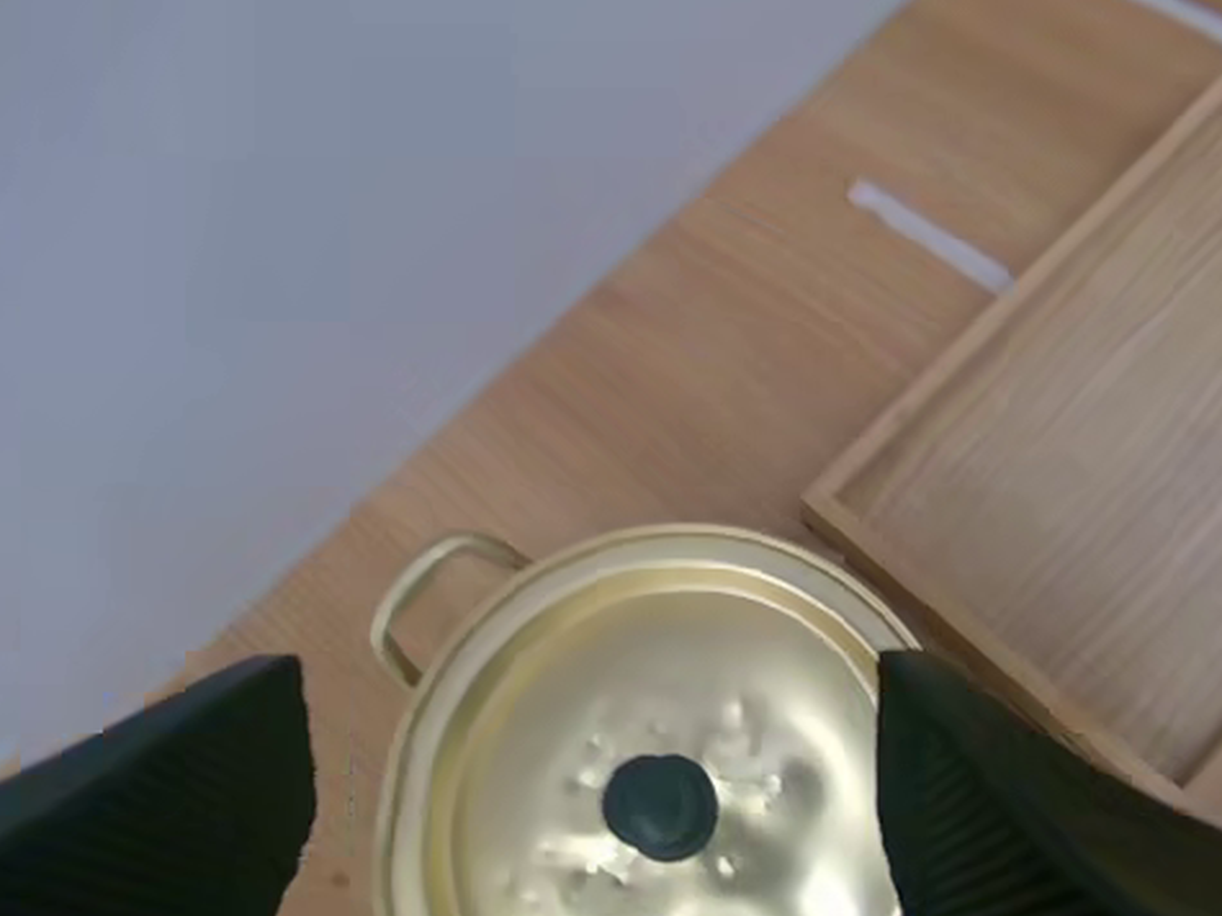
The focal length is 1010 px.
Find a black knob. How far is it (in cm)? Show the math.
Pixel: (659, 804)
Edge pixels: (603, 807), (716, 807)
Apparent size = 716 - 603 = 113 px
True size ~ 3.1 cm
Distance from the camera = focal length * true size / apparent size = 1010 * 3.1 / 113 = 27.7 cm
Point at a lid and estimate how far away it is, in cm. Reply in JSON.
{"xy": [631, 868], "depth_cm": 28.6}
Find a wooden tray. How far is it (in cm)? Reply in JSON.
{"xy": [1151, 490], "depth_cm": 37.1}
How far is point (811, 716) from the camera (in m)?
0.30
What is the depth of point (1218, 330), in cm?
39.3
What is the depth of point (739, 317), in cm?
45.7
